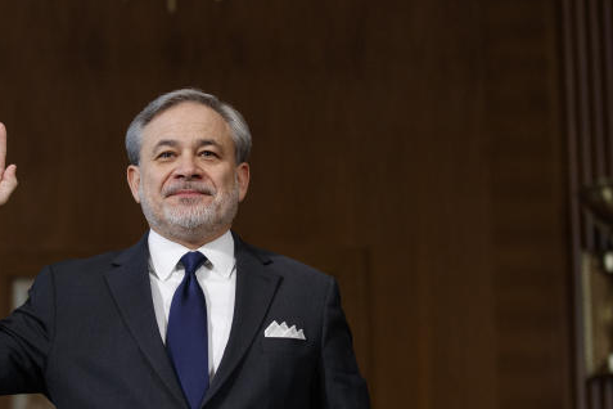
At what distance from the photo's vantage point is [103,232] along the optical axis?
6.85 m

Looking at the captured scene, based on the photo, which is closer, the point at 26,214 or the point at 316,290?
the point at 316,290

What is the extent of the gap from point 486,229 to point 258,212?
1.04 meters

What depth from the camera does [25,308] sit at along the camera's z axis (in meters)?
2.72

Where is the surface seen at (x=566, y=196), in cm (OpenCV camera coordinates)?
(118, -4, 708)

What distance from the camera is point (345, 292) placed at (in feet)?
22.7

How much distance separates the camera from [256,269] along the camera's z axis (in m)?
2.76

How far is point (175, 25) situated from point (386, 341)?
174 centimetres

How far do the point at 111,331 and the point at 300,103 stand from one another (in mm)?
4473

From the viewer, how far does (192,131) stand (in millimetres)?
2758

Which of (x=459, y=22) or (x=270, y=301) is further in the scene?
(x=459, y=22)

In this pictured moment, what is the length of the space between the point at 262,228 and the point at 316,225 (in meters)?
0.25

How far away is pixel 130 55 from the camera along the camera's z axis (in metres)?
7.03

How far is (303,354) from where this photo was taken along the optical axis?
267 centimetres

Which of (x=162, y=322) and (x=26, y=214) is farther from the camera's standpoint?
(x=26, y=214)

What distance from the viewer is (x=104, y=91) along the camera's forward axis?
23.0ft

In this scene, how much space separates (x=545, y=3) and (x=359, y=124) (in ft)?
3.43

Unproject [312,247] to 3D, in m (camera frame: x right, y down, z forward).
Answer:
(0.03, 0.20, 6.96)

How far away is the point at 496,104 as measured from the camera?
23.4 feet

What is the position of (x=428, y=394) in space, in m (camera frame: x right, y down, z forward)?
(0.54, 0.85, 6.88)

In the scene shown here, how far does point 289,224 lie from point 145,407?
441cm
